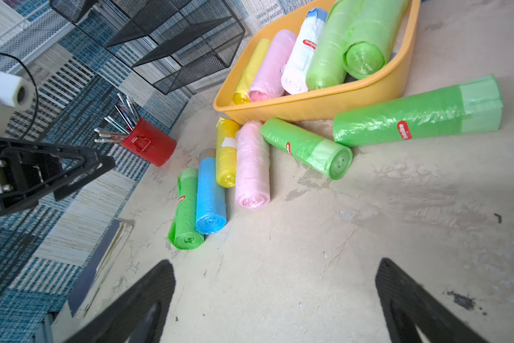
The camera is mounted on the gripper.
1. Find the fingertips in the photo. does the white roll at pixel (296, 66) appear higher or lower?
Higher
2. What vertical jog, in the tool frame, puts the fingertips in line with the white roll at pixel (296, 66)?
Up by 2.4 in
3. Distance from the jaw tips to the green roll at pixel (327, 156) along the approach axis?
Around 6.2 in
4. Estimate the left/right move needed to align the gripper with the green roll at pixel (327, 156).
Right by 2.4 in
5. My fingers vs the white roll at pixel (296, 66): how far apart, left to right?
Right by 1.2 in
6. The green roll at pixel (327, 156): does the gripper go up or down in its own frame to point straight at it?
Down
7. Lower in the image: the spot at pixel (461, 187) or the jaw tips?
The jaw tips
